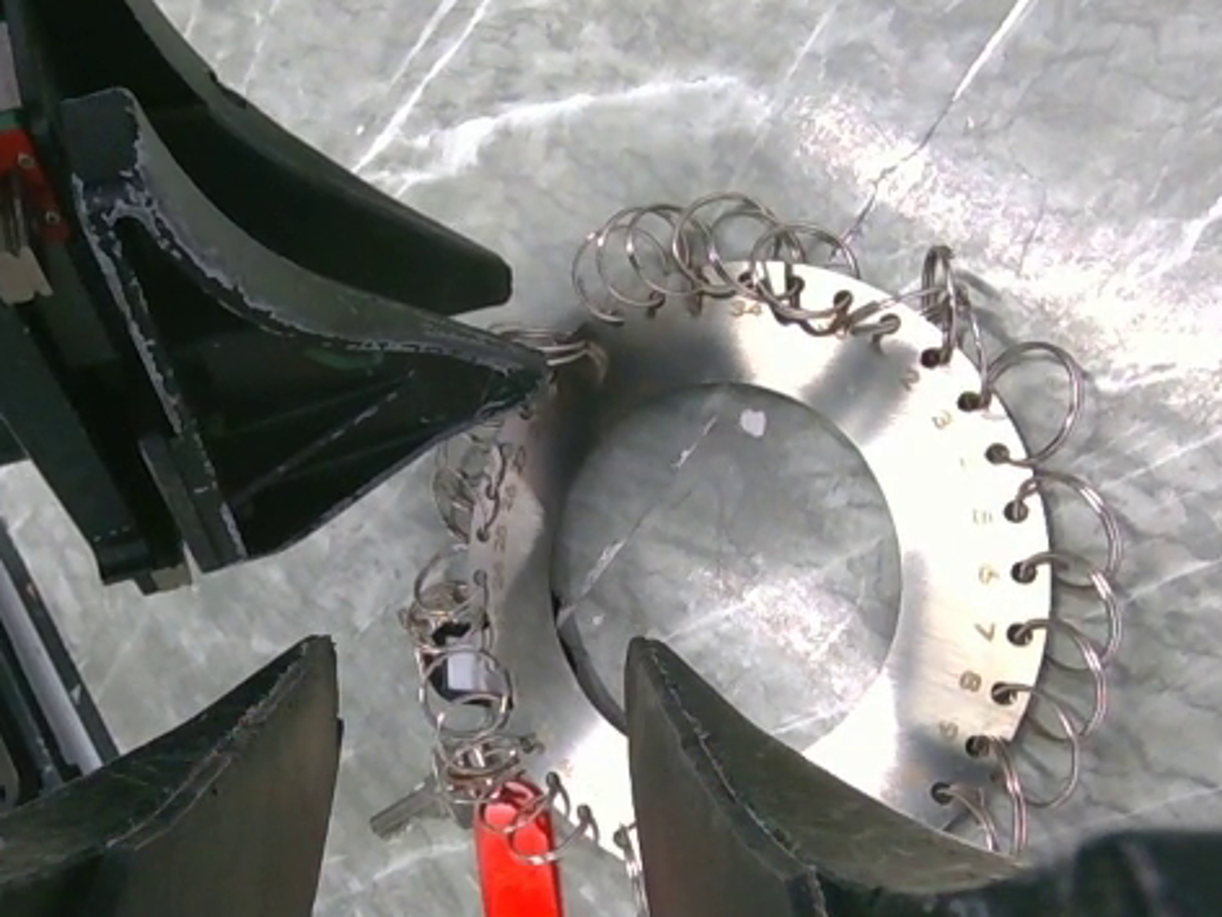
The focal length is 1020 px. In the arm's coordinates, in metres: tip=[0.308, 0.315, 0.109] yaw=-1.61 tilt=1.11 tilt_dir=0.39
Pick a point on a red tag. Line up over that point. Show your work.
Red tag: at (521, 889)
Spot straight below the gripper: (774, 644)
Error right in the picture ≈ -0.070 m
Error up in the picture ≈ -0.064 m
Picture right, in the arm's axes = (cos(yaw), sin(yaw)) = (cos(-1.61), sin(-1.61)) = (-0.039, -0.999)
Picture up, in the arm's axes = (-sin(yaw), cos(yaw)) = (0.999, -0.039)
Move = error right · picture right + error up · picture up = -0.070 · (-0.039, -0.999) + (-0.064) · (0.999, -0.039) = (-0.061, 0.072) m
Target = tip + move = (0.308, 0.315) + (-0.061, 0.072) = (0.247, 0.387) m
Distance to move = √((-0.061)² + 0.072²) = 0.094 m
Lined up to begin with (within 0.02 m)? 0.094 ≥ 0.02, so no
